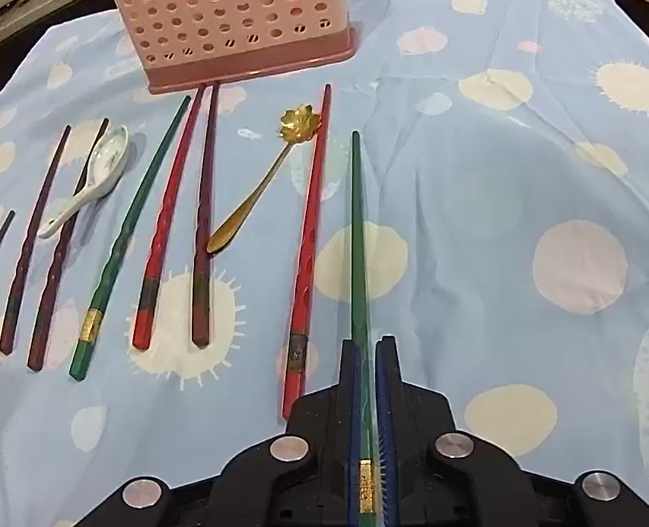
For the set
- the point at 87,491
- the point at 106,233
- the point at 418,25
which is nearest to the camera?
the point at 87,491

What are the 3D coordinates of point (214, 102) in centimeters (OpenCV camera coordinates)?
(-8.8, -12.5, 34.8)

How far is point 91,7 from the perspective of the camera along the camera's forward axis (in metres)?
0.627

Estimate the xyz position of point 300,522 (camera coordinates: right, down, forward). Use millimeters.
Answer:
(-4, 40, 65)

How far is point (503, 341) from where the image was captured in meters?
0.189

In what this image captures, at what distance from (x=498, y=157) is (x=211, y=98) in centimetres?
22.7

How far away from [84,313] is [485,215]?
226mm

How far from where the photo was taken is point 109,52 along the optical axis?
46.1cm

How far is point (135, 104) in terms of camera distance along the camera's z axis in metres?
0.379

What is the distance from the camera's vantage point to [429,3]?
389 mm

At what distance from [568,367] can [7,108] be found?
1.930ft

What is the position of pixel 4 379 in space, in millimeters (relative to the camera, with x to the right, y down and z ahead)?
(-186, 68, 222)

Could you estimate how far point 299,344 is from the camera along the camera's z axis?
0.680 feet

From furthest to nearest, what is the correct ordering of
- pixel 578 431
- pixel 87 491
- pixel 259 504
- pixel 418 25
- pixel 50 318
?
pixel 418 25, pixel 50 318, pixel 87 491, pixel 578 431, pixel 259 504

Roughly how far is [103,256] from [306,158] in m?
0.141

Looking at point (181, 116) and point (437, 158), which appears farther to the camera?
point (181, 116)

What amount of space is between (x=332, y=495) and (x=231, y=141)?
28.0 centimetres

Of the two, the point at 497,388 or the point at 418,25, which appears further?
the point at 418,25

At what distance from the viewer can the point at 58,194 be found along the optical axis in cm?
32.1

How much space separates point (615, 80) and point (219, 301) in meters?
0.307

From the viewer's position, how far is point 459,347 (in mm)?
192

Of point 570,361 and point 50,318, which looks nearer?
point 570,361

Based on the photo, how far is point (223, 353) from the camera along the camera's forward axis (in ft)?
0.704
